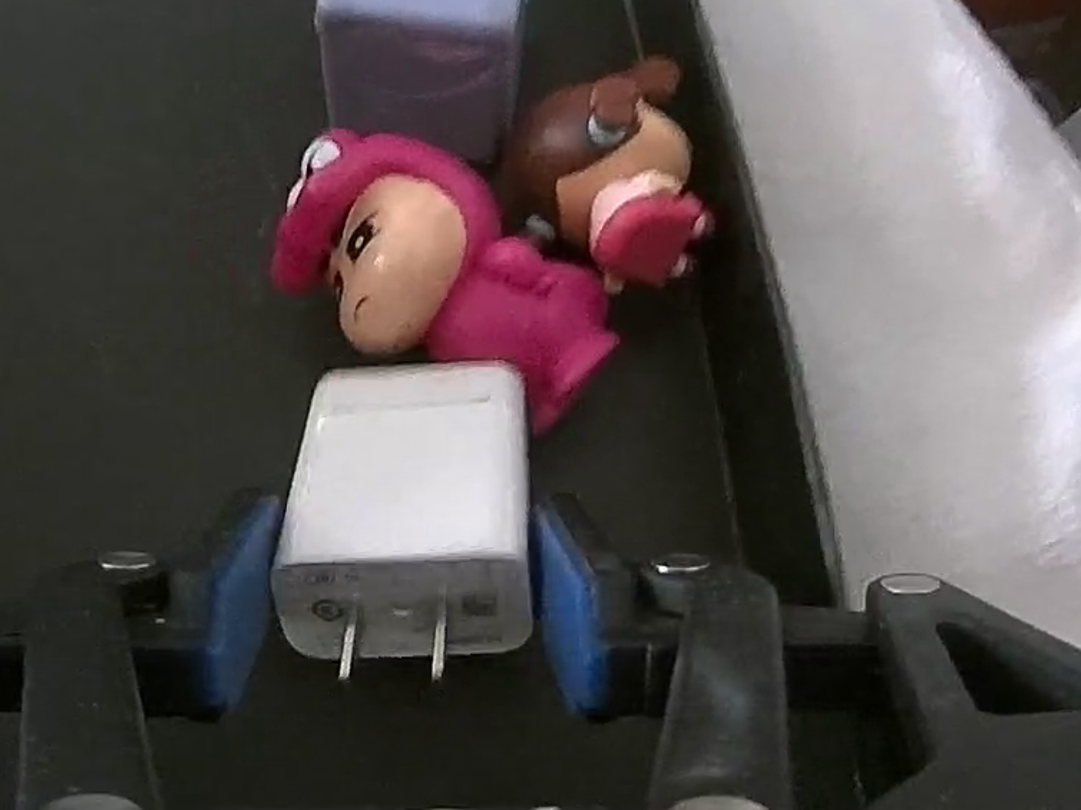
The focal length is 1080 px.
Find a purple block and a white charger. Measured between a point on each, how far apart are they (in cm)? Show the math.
Purple block: at (423, 9), depth: about 19.0 cm
White charger: at (405, 489), depth: about 12.9 cm
Difference across the image: about 7.3 cm
Depth difference = 19.0 - 12.9 = 6.1 cm
Total distance = sqrt(difference across the image^2 + depth difference^2) = sqrt(7.3^2 + 6.1^2) = 9.5 cm
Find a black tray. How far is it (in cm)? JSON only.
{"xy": [36, 116], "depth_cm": 22.9}
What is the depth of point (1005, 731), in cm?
6.1
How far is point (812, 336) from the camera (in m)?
0.190
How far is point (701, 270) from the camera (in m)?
0.194
